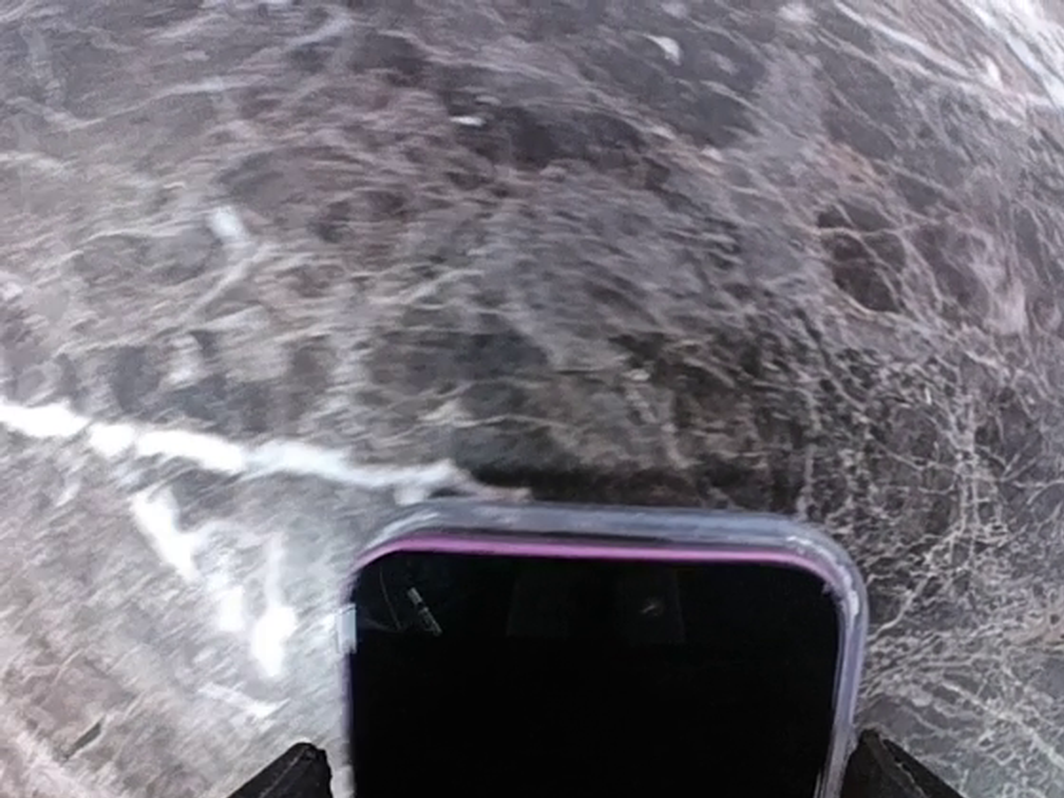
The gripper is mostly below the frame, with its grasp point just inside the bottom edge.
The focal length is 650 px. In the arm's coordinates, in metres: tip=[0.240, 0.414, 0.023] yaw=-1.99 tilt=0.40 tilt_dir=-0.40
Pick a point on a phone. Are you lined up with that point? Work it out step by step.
Phone: pixel (601, 702)
Going straight down, the gripper lands at: (592, 788)
Gap right in the image ~ 0.001 m
Gap up in the image ~ 0.017 m
Image right, in the arm's axes = (cos(yaw), sin(yaw)) = (cos(-1.99), sin(-1.99)) = (-0.407, -0.913)
Image up, in the arm's axes = (-sin(yaw), cos(yaw)) = (0.913, -0.407)
Move = gap right * image right + gap up * image up = 0.001 * (-0.407, -0.913) + 0.017 * (0.913, -0.407) = (0.015, -0.008) m
Target = tip + move = (0.240, 0.414) + (0.015, -0.008) = (0.255, 0.406) m
Length of the move = sqrt(0.015**2 + (-0.008)**2) = 0.017 m
Lined up (within 0.02 m)? 0.017 < 0.02, so yes
